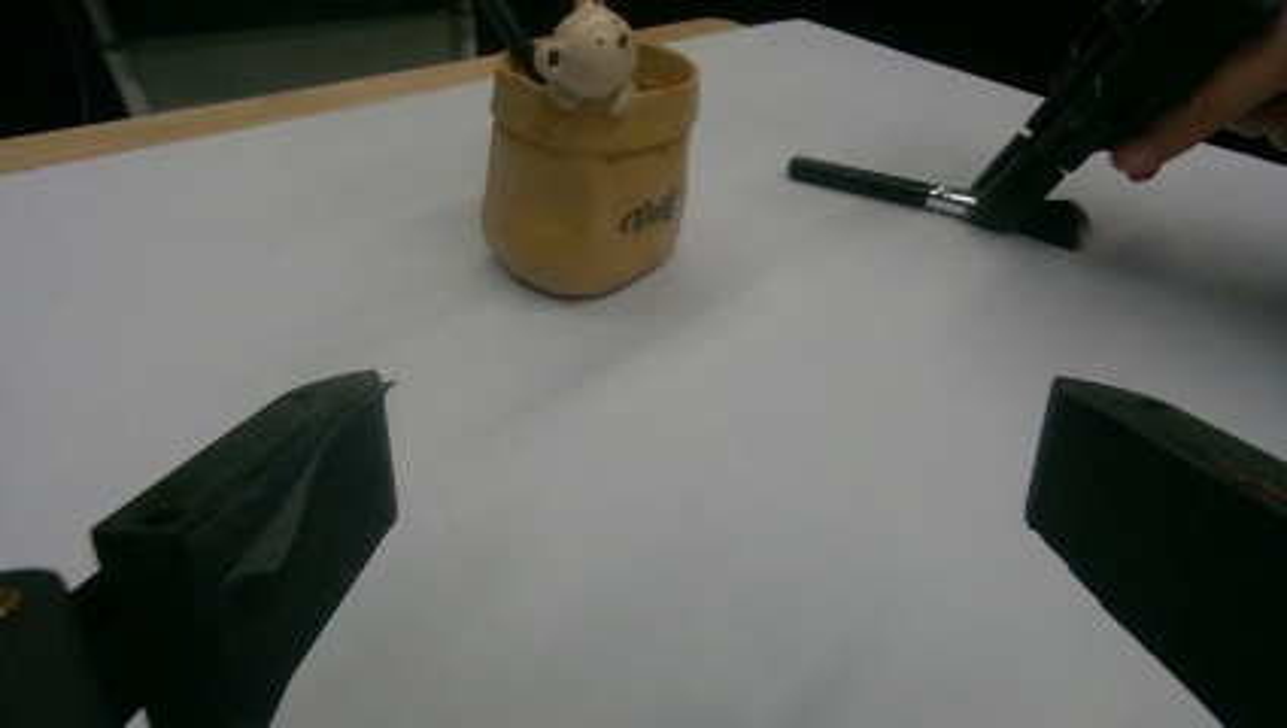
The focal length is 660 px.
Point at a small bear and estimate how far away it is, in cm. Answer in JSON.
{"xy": [587, 59], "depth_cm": 19.4}
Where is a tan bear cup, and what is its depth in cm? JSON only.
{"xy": [587, 162], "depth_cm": 22.2}
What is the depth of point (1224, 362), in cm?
27.0
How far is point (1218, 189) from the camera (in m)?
0.405
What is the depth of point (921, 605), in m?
0.173
